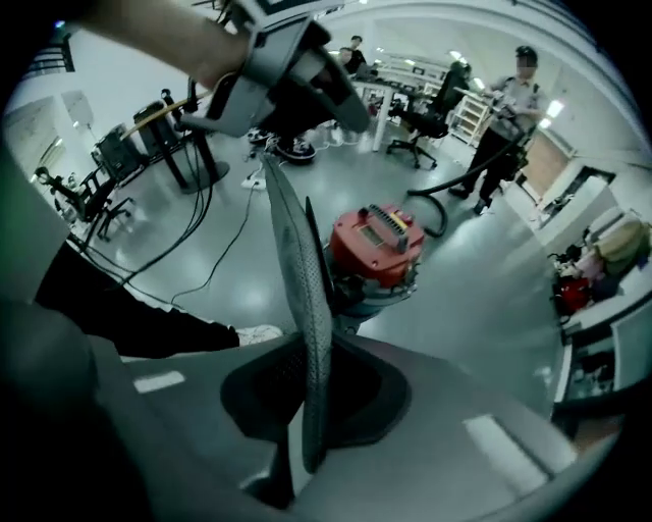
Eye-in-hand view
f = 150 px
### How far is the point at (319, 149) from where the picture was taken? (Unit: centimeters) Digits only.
145.4

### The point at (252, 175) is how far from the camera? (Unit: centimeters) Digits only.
109.6

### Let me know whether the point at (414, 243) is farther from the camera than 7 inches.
Yes

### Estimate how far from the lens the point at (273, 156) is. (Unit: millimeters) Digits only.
1318

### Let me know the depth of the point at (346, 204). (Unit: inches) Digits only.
39.2

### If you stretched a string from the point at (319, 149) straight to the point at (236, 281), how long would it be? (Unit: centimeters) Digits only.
152.9

